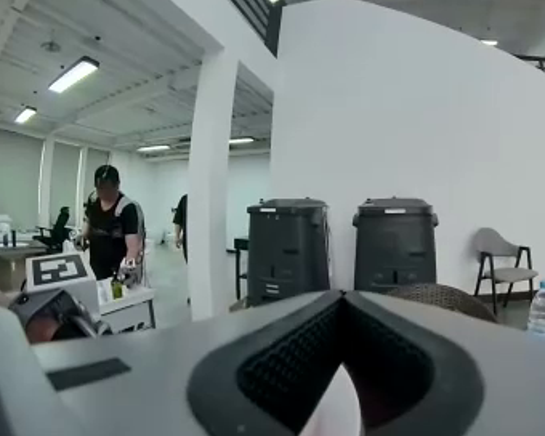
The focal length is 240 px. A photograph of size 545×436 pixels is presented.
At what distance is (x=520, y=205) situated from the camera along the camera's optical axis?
149.4 cm

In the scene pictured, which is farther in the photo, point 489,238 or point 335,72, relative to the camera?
point 335,72

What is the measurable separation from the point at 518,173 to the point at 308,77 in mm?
2395

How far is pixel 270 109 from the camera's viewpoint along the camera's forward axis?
3.603 metres

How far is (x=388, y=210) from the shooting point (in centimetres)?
139.9

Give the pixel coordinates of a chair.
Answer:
[502, 266]

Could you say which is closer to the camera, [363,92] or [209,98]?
[209,98]

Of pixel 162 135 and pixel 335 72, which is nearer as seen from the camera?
pixel 335 72

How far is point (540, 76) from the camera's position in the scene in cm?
119.1

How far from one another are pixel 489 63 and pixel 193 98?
3.826 meters

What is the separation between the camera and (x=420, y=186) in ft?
6.250

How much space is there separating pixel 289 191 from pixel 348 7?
2259 millimetres

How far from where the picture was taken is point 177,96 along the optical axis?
10.741 feet

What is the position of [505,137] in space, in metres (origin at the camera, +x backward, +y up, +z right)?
(-1.486, 0.687, 2.145)

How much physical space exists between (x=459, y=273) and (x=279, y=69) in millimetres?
2859

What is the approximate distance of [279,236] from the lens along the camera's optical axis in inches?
68.27

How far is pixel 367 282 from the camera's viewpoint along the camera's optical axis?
60.69 inches

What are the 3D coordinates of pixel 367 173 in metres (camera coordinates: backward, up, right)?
(-2.110, 0.399, 0.879)
